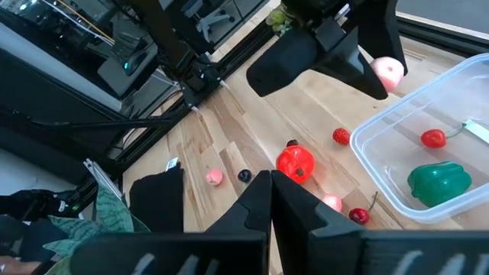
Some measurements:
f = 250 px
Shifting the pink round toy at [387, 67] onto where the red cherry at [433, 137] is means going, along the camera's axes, 4in right, 2in down and 4in forward.
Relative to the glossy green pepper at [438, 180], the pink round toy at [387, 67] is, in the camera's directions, 3in left, 4in up and 2in back.
